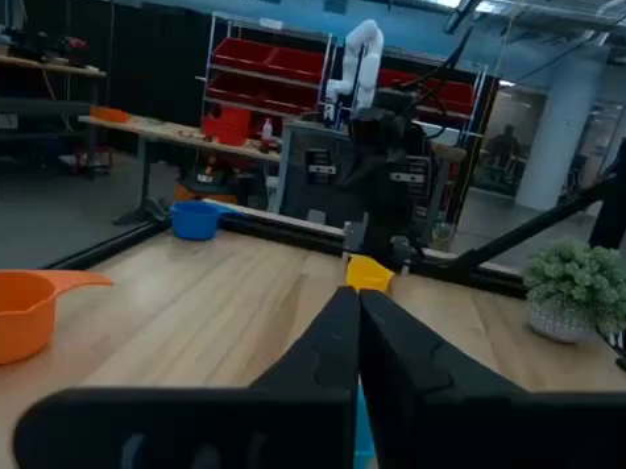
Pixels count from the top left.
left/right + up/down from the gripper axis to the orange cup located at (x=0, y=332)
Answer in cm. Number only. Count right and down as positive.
[-26.9, 13.2]
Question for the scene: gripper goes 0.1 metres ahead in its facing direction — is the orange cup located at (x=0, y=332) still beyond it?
yes
